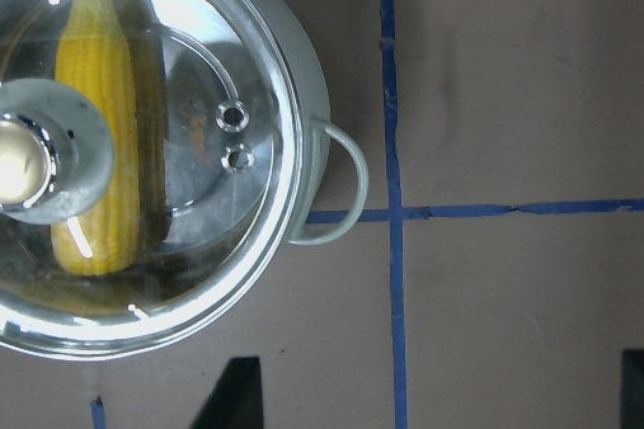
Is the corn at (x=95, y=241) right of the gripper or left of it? left
